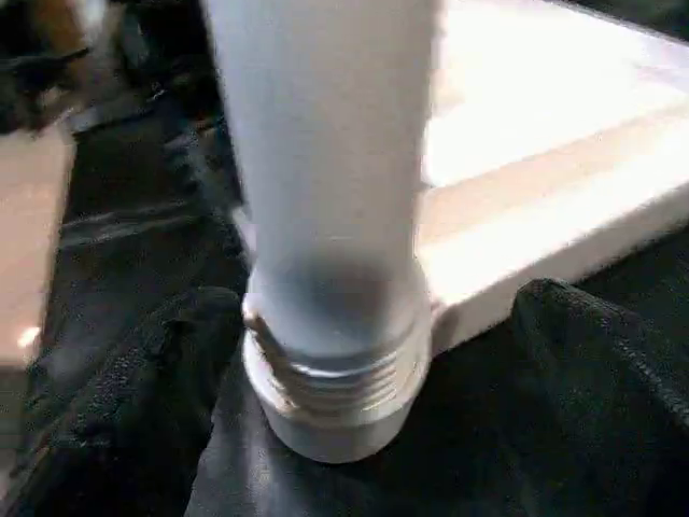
(1) Tell me the distance from the camera to the surface at [509, 475]. No need to be exact. Spell it out.
Solution: Fourteen centimetres
